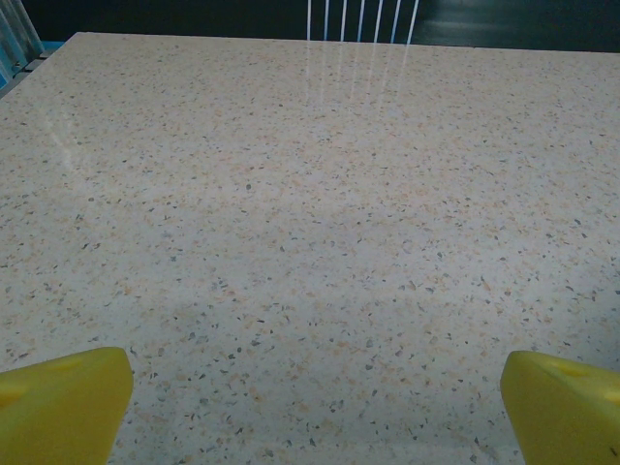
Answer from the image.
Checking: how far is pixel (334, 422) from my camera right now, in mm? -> 154 millimetres.
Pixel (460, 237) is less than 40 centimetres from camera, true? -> Yep.
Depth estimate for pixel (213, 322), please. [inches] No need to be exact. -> 7 inches.
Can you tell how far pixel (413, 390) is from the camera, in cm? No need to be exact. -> 16 centimetres.
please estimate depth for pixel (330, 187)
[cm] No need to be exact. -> 25 centimetres.
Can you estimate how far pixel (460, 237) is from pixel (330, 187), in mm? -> 87 millimetres.
